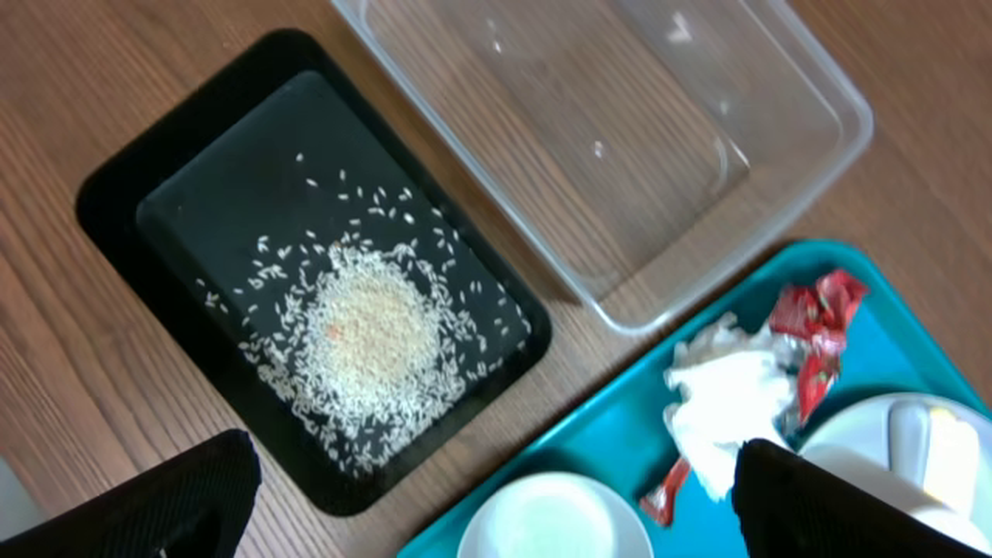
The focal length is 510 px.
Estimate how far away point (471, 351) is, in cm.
35.0
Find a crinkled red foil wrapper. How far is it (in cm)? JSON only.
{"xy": [811, 316], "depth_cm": 30.0}
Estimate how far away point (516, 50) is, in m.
0.363
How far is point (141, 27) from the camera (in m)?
0.356
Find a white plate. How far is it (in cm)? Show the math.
Position in the image: (552, 516)
Edge pixels: (475, 515), (636, 515)
Apparent span = 636 − 475 = 161 px
Physical span ≈ 10.5 cm
Depth = focal length × physical span ÷ apparent span = 510 × 10.5 ÷ 161 = 33.3 cm
